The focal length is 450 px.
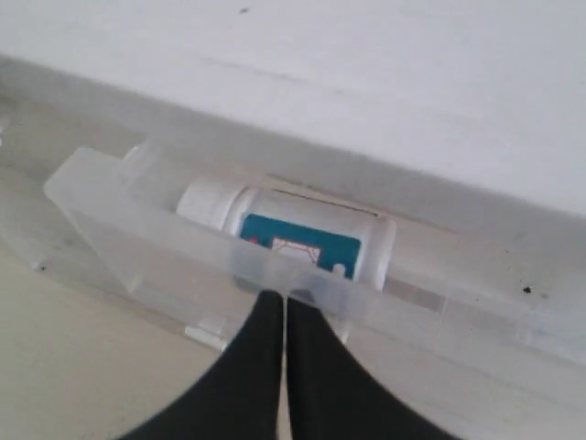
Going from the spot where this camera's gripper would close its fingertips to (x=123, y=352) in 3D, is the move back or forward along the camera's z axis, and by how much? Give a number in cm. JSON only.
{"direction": "forward", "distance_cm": 20.3}

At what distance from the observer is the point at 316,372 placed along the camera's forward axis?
0.257 feet

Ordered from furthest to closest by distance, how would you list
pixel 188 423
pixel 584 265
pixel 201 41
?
1. pixel 201 41
2. pixel 584 265
3. pixel 188 423

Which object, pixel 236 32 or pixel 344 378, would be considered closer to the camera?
pixel 344 378

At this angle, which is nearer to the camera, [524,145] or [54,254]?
[524,145]

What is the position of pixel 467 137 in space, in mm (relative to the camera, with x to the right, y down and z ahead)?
(41, -15, 106)

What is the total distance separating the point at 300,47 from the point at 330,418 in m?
0.102

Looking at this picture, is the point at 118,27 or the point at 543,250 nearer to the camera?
the point at 543,250

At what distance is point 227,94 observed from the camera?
11.9 centimetres

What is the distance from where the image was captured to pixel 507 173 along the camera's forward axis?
0.099m

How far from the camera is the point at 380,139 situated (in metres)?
0.106

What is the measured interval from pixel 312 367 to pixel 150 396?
26.4 centimetres

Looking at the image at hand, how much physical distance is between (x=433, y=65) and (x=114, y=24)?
9.8cm

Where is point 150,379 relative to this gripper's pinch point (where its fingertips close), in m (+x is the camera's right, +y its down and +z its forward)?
(-0.096, 0.090, 0.190)

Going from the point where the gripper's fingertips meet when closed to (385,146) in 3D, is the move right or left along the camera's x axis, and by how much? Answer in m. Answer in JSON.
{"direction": "right", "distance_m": 0.022}

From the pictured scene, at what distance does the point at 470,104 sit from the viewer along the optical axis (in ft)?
0.369

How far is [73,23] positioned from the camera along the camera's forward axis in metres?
0.145

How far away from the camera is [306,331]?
0.093m

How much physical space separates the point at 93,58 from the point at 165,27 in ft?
0.078

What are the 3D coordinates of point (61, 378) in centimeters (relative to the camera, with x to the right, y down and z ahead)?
(-15.9, 12.2, 31.5)

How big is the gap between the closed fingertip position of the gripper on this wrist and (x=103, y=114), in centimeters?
8.1

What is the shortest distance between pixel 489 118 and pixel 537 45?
0.035m

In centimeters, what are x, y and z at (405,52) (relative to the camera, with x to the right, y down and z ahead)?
(3.2, -4.2, 12.8)

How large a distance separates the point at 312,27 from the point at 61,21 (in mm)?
80

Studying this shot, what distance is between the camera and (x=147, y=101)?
12.1 centimetres

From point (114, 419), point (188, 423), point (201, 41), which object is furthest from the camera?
point (114, 419)

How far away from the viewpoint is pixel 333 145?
0.107 m
